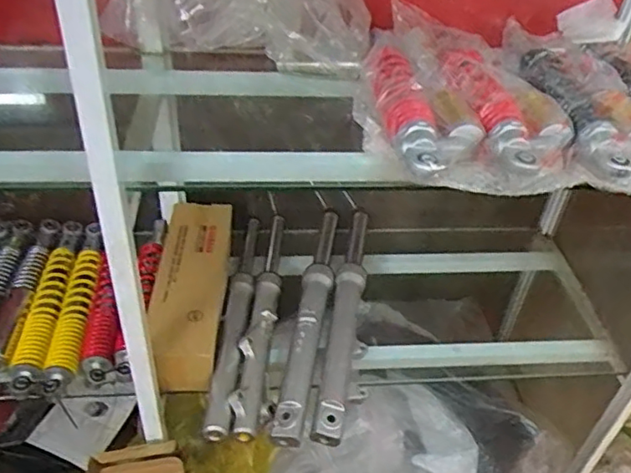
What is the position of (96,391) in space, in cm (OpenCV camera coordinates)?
(-30.5, 21.6, 82.1)

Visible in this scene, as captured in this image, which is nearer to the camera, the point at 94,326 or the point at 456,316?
the point at 94,326

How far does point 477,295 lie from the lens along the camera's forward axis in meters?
1.257

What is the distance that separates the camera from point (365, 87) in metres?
0.772

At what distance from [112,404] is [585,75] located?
1.013m

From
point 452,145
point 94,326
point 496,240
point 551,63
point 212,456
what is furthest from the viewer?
point 496,240

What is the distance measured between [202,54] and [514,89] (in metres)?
0.453

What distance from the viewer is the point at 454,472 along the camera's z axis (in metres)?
1.099

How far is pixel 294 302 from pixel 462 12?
0.563m

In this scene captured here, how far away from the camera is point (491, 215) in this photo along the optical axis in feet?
3.802

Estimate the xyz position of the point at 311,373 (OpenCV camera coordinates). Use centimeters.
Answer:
(-0.5, 20.0, 85.8)

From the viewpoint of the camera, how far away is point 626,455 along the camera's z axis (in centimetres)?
125.9

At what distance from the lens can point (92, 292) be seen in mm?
924

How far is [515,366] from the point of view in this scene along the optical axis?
95.8 centimetres

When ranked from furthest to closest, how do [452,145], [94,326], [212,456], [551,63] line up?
[212,456]
[94,326]
[551,63]
[452,145]

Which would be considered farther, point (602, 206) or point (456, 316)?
point (456, 316)

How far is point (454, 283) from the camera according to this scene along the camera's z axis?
4.049ft

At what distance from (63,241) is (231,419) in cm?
49.9

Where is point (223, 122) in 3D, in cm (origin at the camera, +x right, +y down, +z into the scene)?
(-14.1, -17.4, 89.9)

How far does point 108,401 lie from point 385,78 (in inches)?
32.93

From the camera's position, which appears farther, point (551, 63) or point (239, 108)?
point (239, 108)

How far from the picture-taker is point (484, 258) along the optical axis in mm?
1113

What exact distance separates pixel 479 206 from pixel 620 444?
2.066ft
